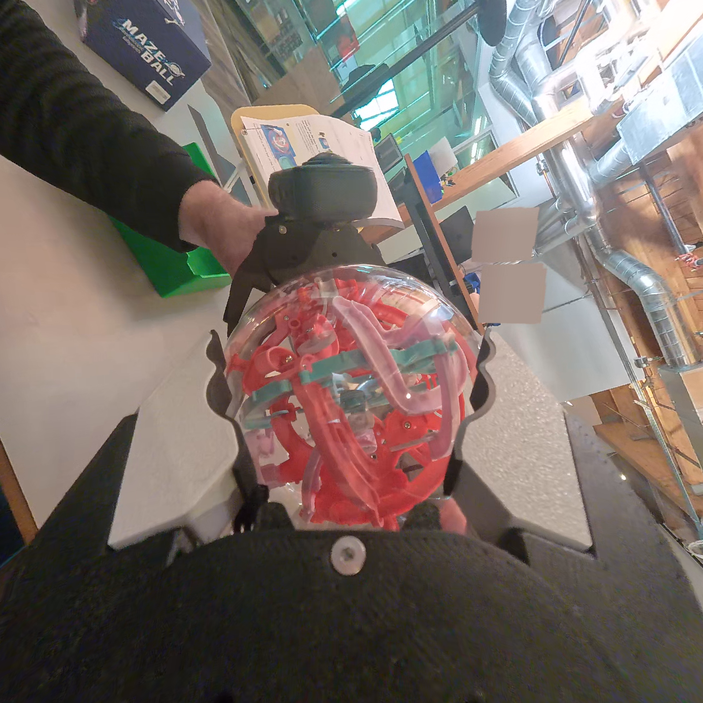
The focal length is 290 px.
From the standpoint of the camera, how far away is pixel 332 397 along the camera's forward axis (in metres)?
0.130

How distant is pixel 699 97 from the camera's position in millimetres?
1500

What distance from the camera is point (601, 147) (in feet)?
9.373

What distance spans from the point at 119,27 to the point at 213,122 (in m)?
0.365

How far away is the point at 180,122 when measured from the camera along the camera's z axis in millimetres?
760

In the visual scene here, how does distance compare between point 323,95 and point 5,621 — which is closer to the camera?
point 5,621

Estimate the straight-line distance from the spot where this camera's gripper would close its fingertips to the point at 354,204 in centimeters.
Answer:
5.9

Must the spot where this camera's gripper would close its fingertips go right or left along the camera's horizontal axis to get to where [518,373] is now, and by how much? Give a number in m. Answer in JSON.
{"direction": "right", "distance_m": 0.055}

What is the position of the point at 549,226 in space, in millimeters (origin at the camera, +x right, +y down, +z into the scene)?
(2390, -1512, 3556)

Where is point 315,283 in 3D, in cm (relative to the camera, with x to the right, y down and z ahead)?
(-1.9, -3.6, 15.4)

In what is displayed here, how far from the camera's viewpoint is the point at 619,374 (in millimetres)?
4115

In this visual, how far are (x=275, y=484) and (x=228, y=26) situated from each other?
5.766 metres

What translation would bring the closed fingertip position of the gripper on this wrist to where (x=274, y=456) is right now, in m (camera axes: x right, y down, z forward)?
(-0.036, 0.063, -0.016)

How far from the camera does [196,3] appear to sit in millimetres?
3132

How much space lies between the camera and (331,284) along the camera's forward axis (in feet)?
0.501

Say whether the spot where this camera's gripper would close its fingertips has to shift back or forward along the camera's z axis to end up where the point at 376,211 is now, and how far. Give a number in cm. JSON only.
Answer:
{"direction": "forward", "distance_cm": 64.3}

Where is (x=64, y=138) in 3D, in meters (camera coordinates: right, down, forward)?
(-0.232, -0.172, 0.238)

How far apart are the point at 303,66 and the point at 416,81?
1901mm

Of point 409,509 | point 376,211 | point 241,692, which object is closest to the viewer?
point 241,692

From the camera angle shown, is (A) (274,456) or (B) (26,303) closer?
(A) (274,456)

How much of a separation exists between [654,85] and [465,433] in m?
2.841

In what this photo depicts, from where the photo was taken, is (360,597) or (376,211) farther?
(376,211)

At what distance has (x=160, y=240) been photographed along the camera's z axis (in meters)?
0.291

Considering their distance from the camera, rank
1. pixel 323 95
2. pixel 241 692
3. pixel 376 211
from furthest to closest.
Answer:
pixel 323 95
pixel 376 211
pixel 241 692

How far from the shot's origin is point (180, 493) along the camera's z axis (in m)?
0.062

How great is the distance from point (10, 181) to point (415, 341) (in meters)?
0.558

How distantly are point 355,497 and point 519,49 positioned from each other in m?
4.456
